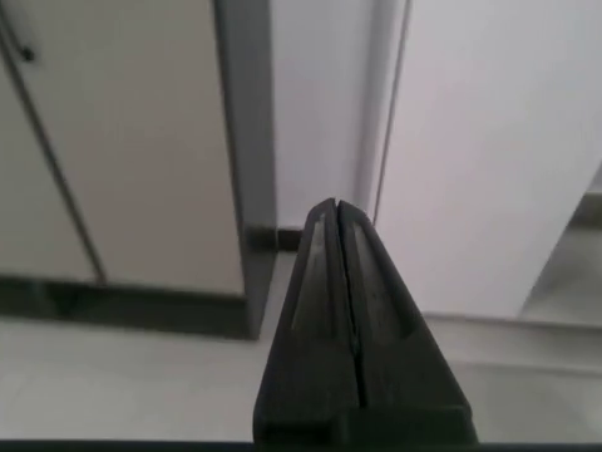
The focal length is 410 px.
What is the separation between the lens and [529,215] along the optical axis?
0.42 meters

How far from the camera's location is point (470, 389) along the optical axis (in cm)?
59.2

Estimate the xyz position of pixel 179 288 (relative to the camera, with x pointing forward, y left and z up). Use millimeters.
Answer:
(556, 164, -84)

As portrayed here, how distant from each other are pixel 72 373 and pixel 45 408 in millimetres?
54

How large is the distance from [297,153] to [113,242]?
1.030 ft

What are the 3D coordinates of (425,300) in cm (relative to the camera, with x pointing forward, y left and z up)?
(52.5, -16.1, -9.6)

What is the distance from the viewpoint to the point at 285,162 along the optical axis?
27.07 inches

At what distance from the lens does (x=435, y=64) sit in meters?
0.34

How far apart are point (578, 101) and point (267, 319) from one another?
0.52 metres

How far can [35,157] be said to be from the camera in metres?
0.44

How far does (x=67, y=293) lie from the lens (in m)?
0.64

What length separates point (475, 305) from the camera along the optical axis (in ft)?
1.71

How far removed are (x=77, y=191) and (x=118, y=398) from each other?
30.2 cm

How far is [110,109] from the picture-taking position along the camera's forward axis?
0.40m

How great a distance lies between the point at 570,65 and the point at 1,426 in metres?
0.76

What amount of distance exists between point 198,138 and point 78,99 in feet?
0.39

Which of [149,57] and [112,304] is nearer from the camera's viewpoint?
[149,57]

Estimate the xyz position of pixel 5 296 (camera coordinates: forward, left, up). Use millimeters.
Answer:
(634, 461, -111)

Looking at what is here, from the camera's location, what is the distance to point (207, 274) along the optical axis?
53.3cm

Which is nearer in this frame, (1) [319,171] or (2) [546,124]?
(2) [546,124]

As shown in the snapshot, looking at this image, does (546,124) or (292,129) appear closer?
(546,124)
